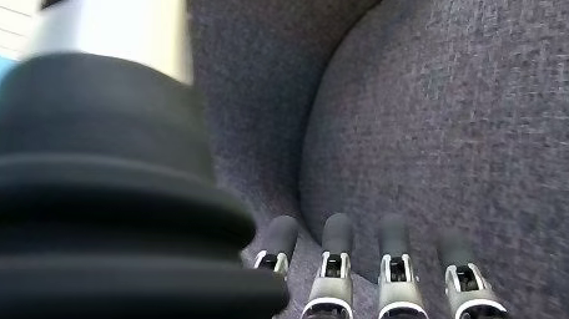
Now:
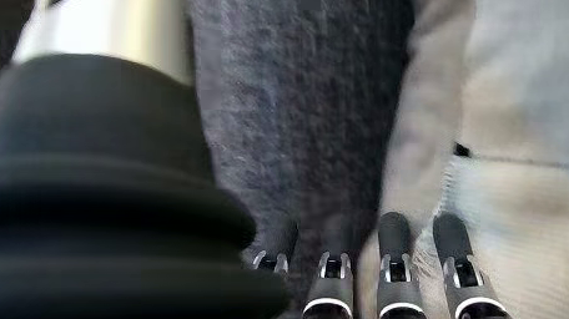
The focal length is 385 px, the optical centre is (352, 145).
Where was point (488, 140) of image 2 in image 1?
out of view
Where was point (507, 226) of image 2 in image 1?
out of view
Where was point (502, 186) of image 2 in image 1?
out of view
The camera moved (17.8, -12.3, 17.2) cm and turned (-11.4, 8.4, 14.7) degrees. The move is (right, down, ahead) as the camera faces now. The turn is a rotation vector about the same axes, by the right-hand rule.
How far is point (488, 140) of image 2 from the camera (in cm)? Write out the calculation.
Match in image 1: out of view, so can't triangulate
Depth by eye ≈ 12.6 cm
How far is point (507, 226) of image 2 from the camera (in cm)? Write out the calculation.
Match in image 1: out of view, so can't triangulate
Depth by eye ≈ 12.1 cm
